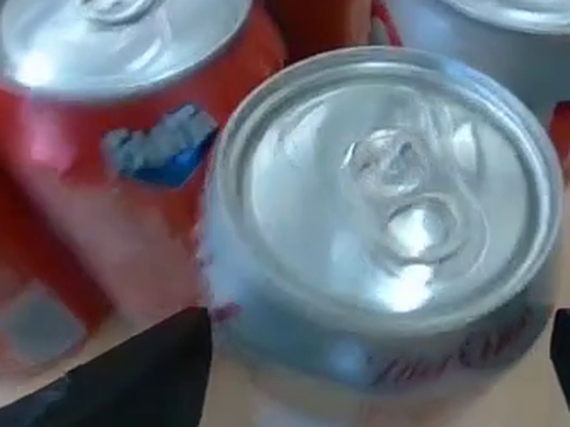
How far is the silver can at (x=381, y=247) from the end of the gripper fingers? 30 millimeters
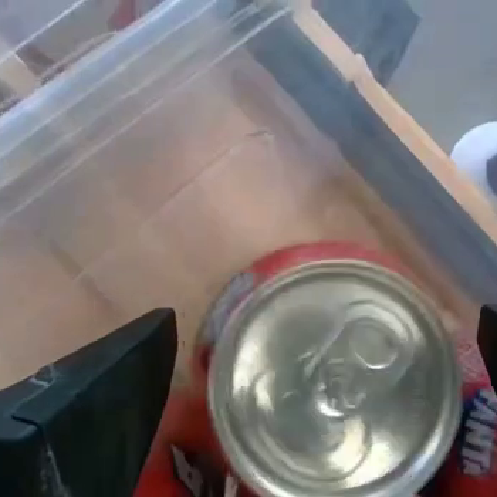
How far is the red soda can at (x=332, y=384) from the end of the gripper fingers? 13 millimeters
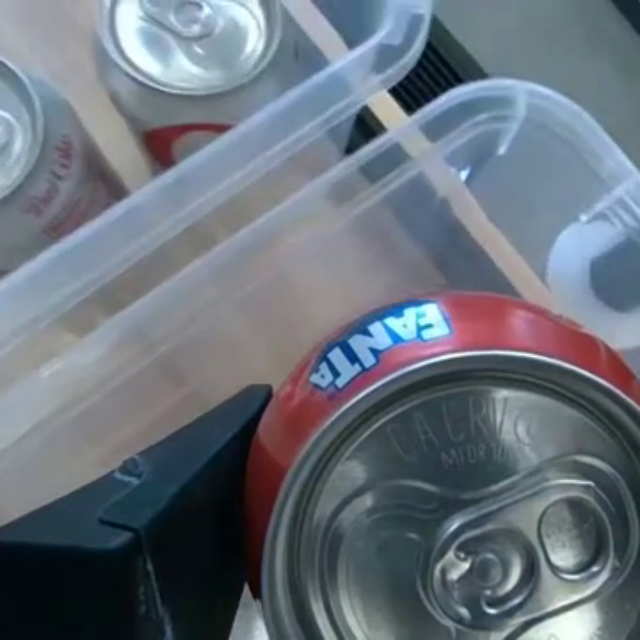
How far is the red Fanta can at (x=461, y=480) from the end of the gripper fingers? 33 millimeters
